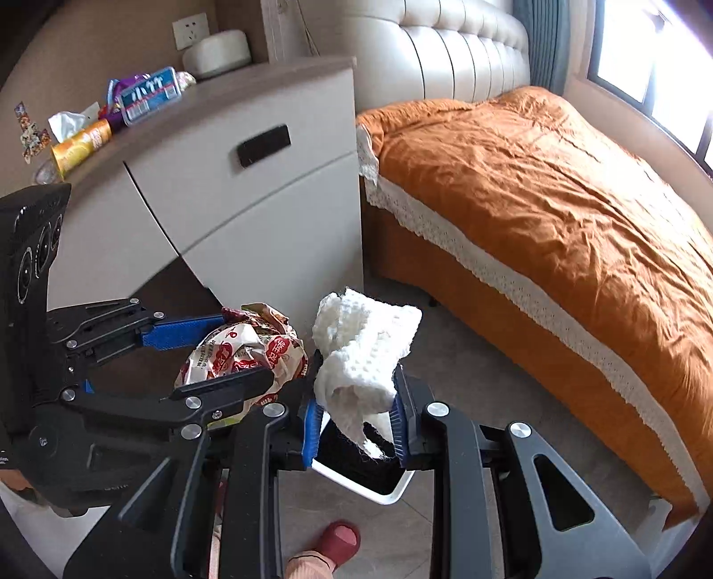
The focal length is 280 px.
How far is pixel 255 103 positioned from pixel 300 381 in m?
0.31

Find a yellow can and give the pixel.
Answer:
(80, 145)

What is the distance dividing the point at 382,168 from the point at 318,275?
1.004ft

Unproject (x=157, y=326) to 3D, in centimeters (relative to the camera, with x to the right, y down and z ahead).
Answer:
(-11.1, 1.9, 12.4)

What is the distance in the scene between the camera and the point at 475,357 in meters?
0.82

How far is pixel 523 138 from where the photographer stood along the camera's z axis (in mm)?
679

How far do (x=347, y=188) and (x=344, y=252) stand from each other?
6.05 inches

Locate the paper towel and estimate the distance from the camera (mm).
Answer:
(361, 352), 90 mm

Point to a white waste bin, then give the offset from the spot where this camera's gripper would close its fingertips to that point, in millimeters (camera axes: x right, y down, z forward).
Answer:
(379, 492), offset (42, 328, 271)

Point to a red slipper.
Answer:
(339, 539)

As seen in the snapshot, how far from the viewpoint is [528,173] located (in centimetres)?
55.5

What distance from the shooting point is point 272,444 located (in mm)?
67

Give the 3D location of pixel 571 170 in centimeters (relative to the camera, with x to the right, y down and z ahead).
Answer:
(66.3, -37.6, 58.1)

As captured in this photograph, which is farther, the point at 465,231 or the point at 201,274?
the point at 465,231

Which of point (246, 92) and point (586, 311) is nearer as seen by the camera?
point (246, 92)

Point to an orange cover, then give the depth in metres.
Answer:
[557, 178], 0.553 metres

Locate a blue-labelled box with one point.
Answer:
[149, 96]

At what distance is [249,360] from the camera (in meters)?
0.13

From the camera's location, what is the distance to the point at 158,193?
9.17 inches

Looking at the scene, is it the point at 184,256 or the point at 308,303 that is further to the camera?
the point at 308,303

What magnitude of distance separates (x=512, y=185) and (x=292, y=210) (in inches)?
19.09

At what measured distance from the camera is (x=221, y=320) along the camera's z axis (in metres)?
0.15

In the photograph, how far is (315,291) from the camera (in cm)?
58.5
